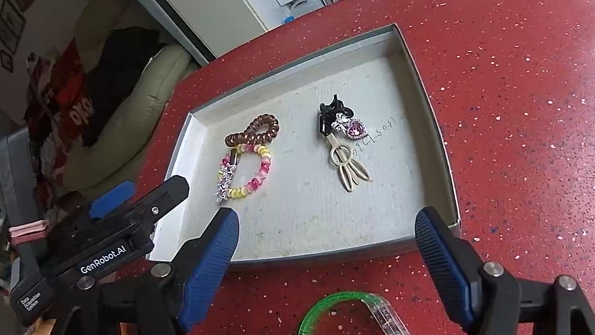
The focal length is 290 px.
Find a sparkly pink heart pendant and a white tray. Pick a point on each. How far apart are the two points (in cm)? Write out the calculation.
Sparkly pink heart pendant: pixel (352, 128), depth ≈ 24.5 cm
White tray: pixel (301, 214), depth ≈ 22.8 cm
Gap in the image plane ≈ 8.3 cm
Depth gap = 24.5 - 22.8 = 1.7 cm
Distance = √(gap in the image plane² + depth gap²) = √(8.3² + 1.7²) = 8.5 cm
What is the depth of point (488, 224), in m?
0.160
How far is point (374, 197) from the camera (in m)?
0.207
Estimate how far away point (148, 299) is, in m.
0.058
